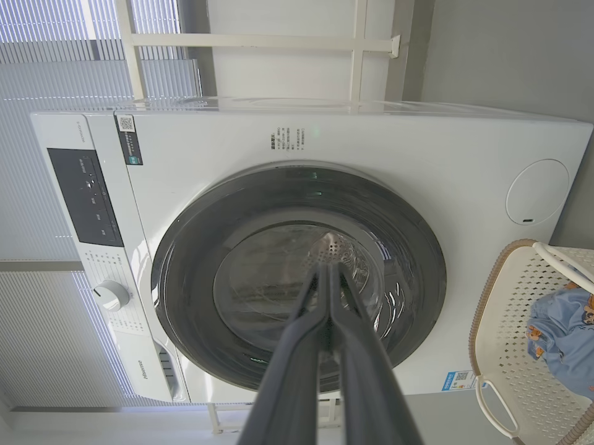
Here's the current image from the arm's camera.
Give the depth of pixel 319,209 relative to the camera. A rough figure will do. Answer: I'd estimate 43 centimeters.
What's the camera depth reading for pixel 8,245? A rough figure will do. Answer: Depth: 157 centimeters.
Say which is nearer to the lens: pixel 67,126 or pixel 183,353. Answer: Pixel 67,126, I think.
Quick one: depth of pixel 588,243? A rough figure will do. Answer: Pixel 588,243 sits about 43 centimeters away.
Please tell me the depth of pixel 167,250 as seen from the camera. A rough figure will do. Answer: 46 centimeters.
How far away from the viewer does pixel 168,223 sit? A rough figure will do. Answer: 46 centimeters from the camera.
